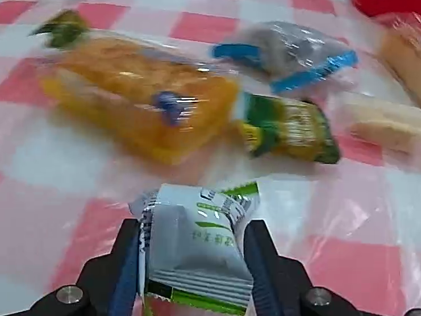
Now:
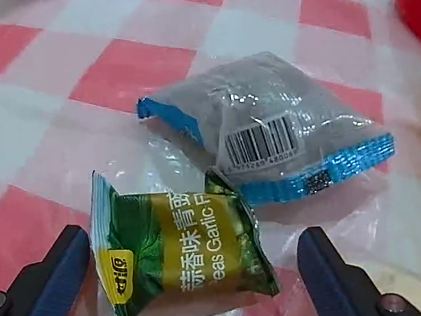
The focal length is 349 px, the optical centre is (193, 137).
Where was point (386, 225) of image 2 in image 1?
[361, 88]
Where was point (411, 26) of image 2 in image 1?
[362, 9]
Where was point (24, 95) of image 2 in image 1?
[138, 36]
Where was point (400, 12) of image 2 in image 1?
[355, 2]
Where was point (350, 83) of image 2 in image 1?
[328, 34]
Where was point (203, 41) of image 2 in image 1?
[240, 14]
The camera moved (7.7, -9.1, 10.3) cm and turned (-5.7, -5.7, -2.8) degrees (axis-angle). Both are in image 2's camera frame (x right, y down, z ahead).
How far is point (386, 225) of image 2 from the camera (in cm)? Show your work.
Match in image 1: (361, 88)
Lens distortion: too large to triangulate
Estimated depth: about 12.4 cm
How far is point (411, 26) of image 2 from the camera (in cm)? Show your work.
Match in image 1: (362, 9)
Lens distortion: too large to triangulate
Estimated depth: about 22.2 cm
